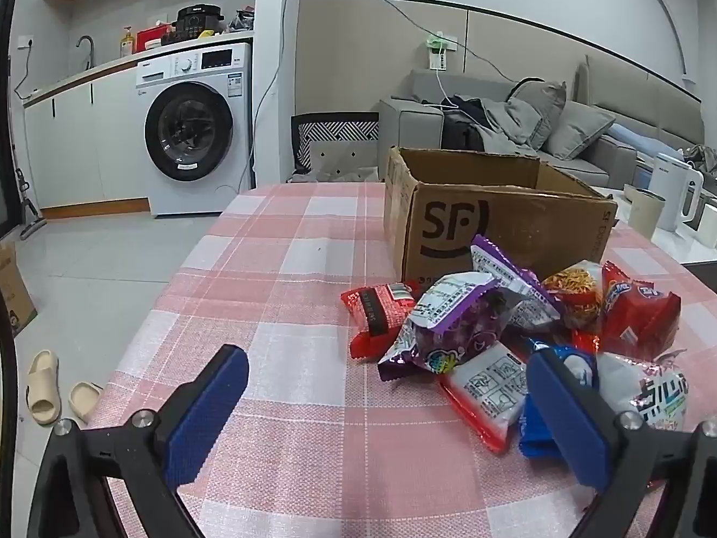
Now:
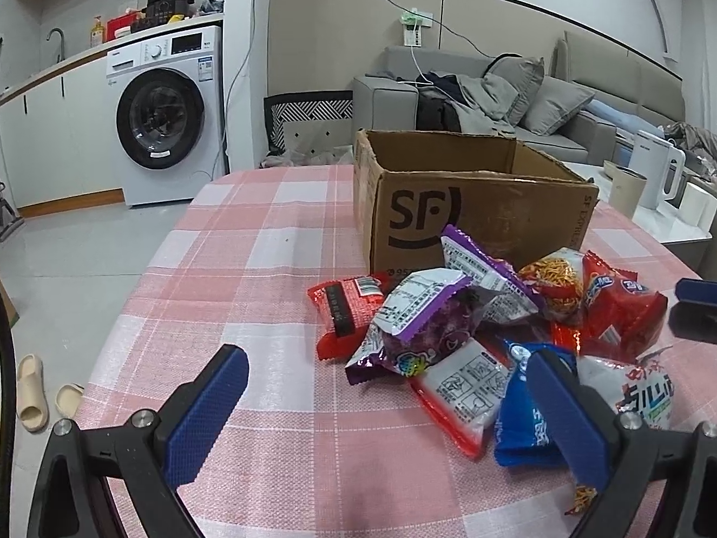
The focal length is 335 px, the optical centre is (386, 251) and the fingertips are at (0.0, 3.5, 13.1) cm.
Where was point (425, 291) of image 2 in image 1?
[458, 290]
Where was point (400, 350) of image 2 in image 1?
[431, 348]
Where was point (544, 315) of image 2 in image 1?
[564, 323]
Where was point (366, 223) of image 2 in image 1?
[398, 234]
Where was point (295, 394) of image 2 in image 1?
[326, 390]
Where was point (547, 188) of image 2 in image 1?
[569, 203]
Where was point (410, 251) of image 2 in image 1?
[440, 260]
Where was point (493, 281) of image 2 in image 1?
[519, 287]
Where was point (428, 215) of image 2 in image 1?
[458, 226]
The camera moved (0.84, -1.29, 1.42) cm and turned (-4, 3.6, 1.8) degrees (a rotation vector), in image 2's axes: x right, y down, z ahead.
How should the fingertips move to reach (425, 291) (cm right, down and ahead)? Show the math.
Match in image 1: (458, 290)
Lens distortion: small
With the camera's turn undone = (458, 290) rotated by (4, -3.6, -1.8) degrees = (437, 264)
Shift in y = 264 - 291 = -27 px
Pixels from centre = 264 - 251 = 13 px
Depth = (focal length * move down - pixels from centre * move ahead) / shift = (335 * (-1.29) - 13 * 1.42) / (-27) = (-432.15 - 18.46) / (-27) = -450.61 / (-27) = 16.7 cm
Right of the camera = (x - centre x) * depth / focal length = (425 - 386) * 16.7 / 335 = 1.9 cm
Down from the camera = (y - centre y) * depth / focal length = (291 - 251) * 16.7 / 335 = 2.0 cm
Offset = (right, down, depth) - fingertips = (1.9, 2.0, 16.7) - (0.0, 3.5, 13.1) = (1.9, -1.5, 3.6) cm
Would closing now pinch that exact spot? no
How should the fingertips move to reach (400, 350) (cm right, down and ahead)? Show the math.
Match in image 1: (431, 348)
Lens distortion: small
With the camera's turn undone = (431, 348) rotated by (4, -3.6, -1.8) degrees = (412, 321)
Shift in y = 321 - 350 = -29 px
Pixels from centre = 321 - 251 = 70 px
Depth = (focal length * move down - pixels from centre * move ahead) / shift = (335 * (-1.29) - 70 * 1.42) / (-29) = (-432.15 - 99.4) / (-29) = -531.55 / (-29) = 18.3 cm
Right of the camera ≈ 0.8 cm
Down from the camera ≈ 5.6 cm
Offset = (right, down, depth) - fingertips = (0.8, 5.6, 18.3) - (0.0, 3.5, 13.1) = (0.8, 2.1, 5.2) cm
Would closing now pinch that exact spot? no
